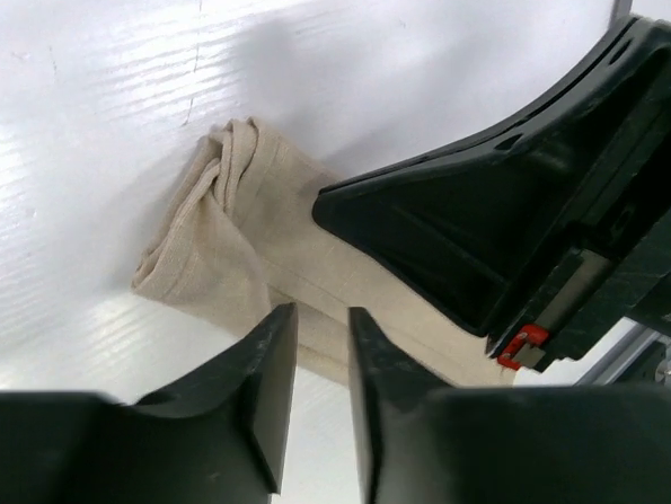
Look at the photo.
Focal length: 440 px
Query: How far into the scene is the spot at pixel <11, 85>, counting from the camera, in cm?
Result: roughly 15.2 centimeters
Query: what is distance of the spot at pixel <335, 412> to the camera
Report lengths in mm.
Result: roughly 264 millimeters
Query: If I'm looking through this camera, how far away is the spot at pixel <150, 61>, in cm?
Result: roughly 17.3 centimeters
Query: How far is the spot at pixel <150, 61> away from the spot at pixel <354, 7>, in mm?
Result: roughly 101 millimeters
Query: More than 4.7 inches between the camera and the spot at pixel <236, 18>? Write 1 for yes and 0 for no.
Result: 1
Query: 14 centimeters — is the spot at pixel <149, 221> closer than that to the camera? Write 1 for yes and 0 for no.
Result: 0
